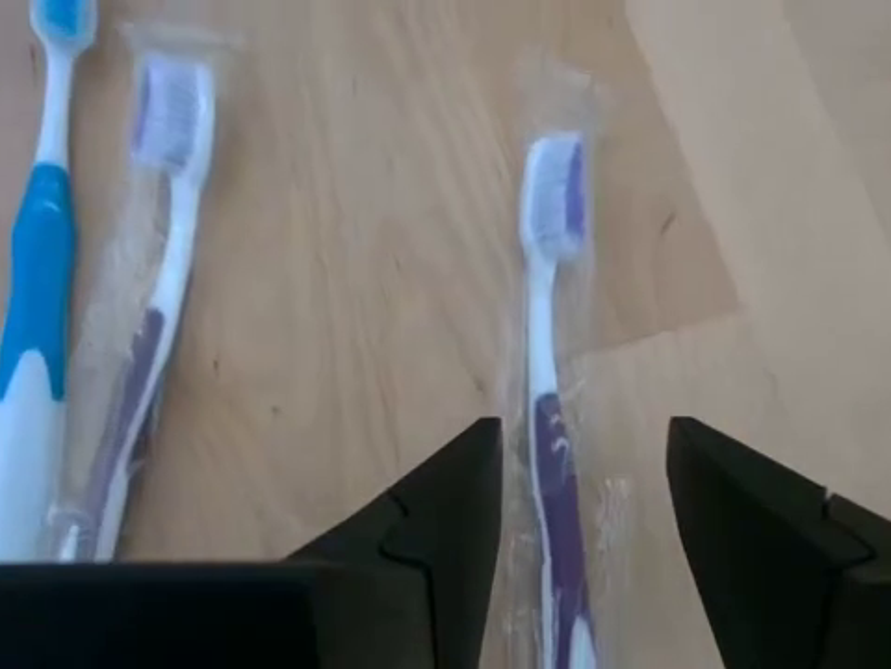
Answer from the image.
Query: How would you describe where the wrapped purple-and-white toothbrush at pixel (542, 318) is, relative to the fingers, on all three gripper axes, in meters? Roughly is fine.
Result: 0.01 to the left; 0.01 up; 0.05 forward
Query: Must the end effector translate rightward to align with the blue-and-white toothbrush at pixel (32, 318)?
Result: no
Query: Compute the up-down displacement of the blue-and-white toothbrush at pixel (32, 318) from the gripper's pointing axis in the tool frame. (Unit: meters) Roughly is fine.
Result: 0.01 up
